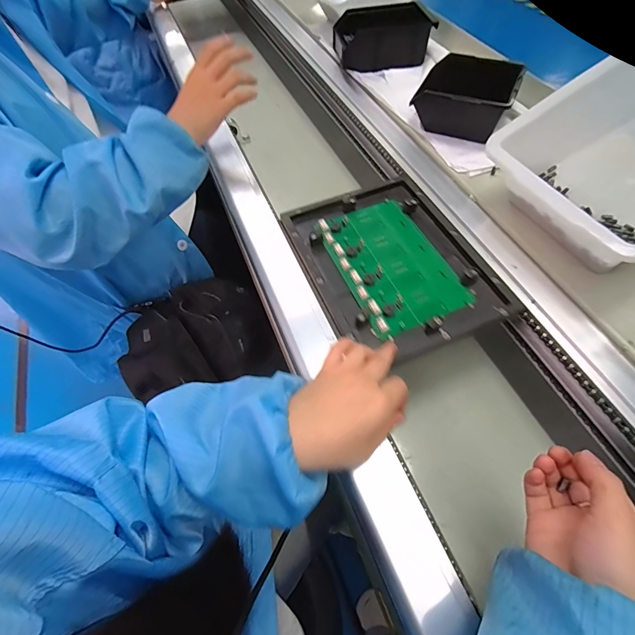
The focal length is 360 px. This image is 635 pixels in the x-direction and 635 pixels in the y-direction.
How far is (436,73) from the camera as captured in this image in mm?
554

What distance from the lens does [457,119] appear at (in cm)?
52.5

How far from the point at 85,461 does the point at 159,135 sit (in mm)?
395

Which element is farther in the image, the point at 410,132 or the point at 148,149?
the point at 410,132

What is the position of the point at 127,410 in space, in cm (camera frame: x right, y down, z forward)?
(-16.6, 8.1, 31.0)

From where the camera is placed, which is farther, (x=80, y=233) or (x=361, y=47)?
(x=361, y=47)

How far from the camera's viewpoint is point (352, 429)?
0.264 meters

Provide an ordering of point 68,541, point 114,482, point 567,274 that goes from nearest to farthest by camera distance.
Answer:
point 68,541 < point 114,482 < point 567,274

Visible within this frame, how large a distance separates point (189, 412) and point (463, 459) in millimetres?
350

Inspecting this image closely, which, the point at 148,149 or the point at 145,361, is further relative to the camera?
the point at 145,361

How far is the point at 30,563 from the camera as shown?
0.554 feet

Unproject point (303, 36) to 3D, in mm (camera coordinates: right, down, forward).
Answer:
(-29, -586, 740)

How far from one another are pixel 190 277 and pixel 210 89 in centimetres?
35.3

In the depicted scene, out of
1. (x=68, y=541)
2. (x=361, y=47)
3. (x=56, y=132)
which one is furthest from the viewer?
(x=361, y=47)

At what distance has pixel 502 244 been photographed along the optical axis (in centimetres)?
43.1

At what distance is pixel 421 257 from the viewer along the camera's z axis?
0.430 meters

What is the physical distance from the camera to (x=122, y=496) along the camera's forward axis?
0.244 m

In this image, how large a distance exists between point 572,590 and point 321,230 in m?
0.384

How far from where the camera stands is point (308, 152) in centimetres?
84.7

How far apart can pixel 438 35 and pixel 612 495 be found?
0.787 m

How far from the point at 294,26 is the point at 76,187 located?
625mm

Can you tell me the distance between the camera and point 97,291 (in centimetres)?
65.7

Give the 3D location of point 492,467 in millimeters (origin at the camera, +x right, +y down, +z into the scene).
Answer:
(212, 182, 430)
